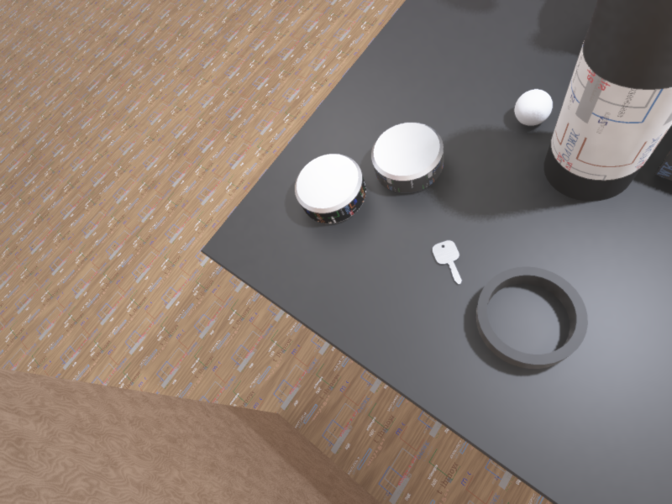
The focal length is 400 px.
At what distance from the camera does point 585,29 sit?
0.523 m

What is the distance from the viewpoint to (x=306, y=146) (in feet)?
1.843

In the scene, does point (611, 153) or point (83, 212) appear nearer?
point (611, 153)

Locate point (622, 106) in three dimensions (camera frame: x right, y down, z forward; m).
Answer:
(0.223, -0.114, 0.313)

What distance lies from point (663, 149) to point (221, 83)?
1.609 meters

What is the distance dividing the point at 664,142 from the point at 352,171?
0.340 m

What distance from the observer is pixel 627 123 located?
324 mm

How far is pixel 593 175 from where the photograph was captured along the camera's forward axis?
1.279ft

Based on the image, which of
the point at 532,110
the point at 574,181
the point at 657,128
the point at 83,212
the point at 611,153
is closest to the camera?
the point at 657,128

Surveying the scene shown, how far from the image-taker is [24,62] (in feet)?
7.145

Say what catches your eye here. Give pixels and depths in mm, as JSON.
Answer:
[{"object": "ball", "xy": [533, 107], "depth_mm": 453}, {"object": "can", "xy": [408, 157], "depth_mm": 468}]

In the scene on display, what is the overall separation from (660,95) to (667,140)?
0.598 ft

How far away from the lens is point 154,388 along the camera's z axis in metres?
1.168

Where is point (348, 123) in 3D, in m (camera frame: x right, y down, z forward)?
(0.017, -0.180, 0.560)

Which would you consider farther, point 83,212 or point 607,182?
point 83,212

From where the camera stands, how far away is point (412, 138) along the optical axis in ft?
1.567

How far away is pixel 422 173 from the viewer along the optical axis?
456 mm

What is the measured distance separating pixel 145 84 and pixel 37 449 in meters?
1.845
